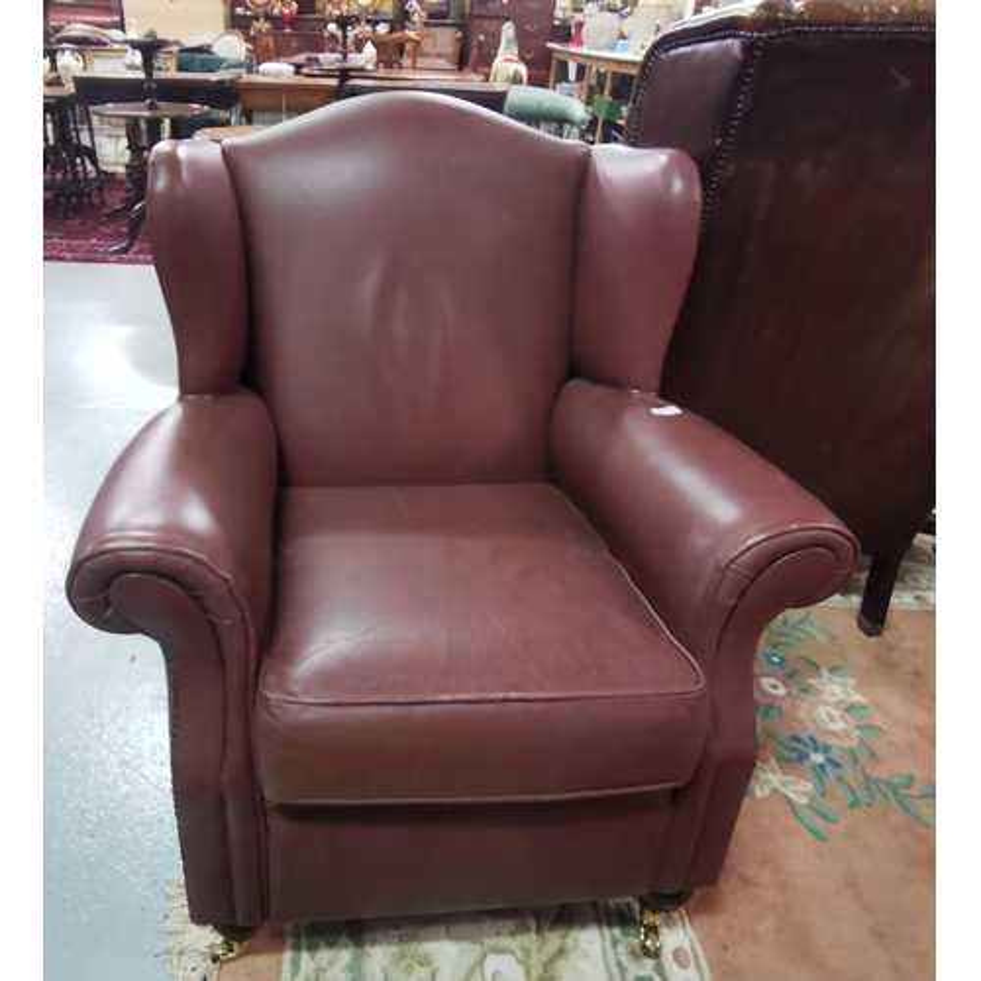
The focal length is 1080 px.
Q1. I want to know how far the seat cushion at <464, 656> is from the camera.
A. 3.64 metres
B. 2.12 metres
C. 1.24 metres
A1. C. 1.24 metres

Q2. Point <314, 554> — depth?
A. 1.41 metres
B. 0.98 metres
C. 0.69 metres
D. 0.48 metres
A2. A. 1.41 metres

Q3. Tell me how far into the scene the rolled armrest at <693, 513> sits, measured from the camera.
A. 1.32 metres
B. 0.63 metres
C. 2.75 metres
A3. A. 1.32 metres

Q4. Between point <187, 589> and the chair back cushion at <409, 289>, which is nearer the lens?
A. the chair back cushion at <409, 289>
B. point <187, 589>
A4. B. point <187, 589>

Q5. What is the depth value of point <413, 573>?
A. 1.37 metres
B. 3.05 metres
C. 2.04 metres
A5. A. 1.37 metres

Q6. Say the depth of point <624, 748>.
A. 1.23 metres
B. 0.23 metres
C. 0.70 metres
D. 0.40 metres
A6. A. 1.23 metres

